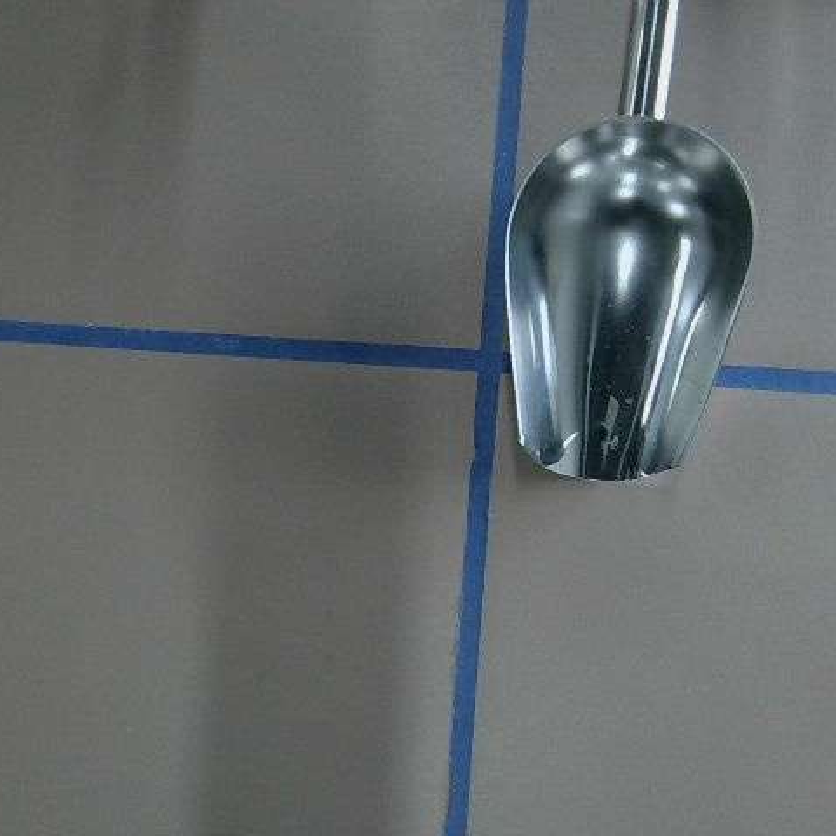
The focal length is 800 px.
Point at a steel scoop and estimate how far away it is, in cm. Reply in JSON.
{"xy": [629, 331], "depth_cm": 32.7}
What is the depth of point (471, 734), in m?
0.357
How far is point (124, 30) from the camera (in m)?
0.383
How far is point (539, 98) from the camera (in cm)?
36.6
